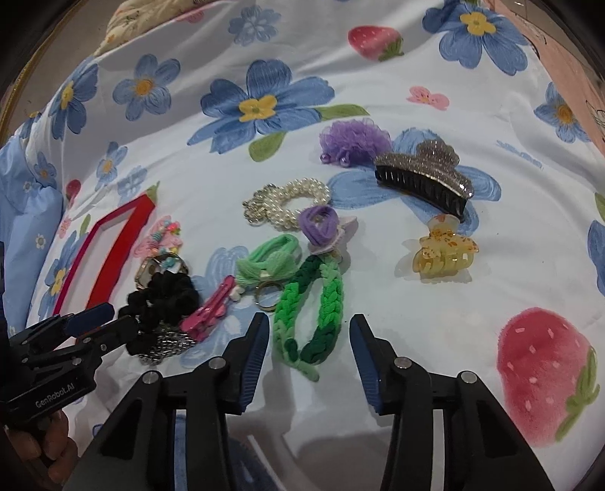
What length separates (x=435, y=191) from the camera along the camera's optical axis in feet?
0.533

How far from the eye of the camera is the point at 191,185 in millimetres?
290

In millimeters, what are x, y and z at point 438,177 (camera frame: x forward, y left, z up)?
(156, -103, 64)

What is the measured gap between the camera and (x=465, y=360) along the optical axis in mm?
102

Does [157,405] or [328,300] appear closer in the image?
[157,405]

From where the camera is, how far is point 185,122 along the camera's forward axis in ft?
1.287

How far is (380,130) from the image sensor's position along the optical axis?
0.217 metres

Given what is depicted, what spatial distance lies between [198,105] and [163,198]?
0.820 feet

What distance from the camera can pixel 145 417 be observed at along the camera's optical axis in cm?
4.5

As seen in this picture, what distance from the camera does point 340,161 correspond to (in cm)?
23.4

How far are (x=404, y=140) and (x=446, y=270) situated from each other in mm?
179

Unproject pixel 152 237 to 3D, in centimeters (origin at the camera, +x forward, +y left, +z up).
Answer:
(25.4, 20.1, 2.8)

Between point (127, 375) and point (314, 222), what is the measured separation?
0.716ft

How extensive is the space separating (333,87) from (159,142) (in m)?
0.387

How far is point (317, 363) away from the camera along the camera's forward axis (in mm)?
127

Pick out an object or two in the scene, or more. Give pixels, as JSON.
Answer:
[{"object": "green braided band", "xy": [310, 313]}, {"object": "key ring", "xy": [266, 295]}]

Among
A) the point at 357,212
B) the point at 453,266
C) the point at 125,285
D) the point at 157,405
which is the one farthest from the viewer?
the point at 125,285

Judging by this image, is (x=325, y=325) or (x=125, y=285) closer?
(x=325, y=325)
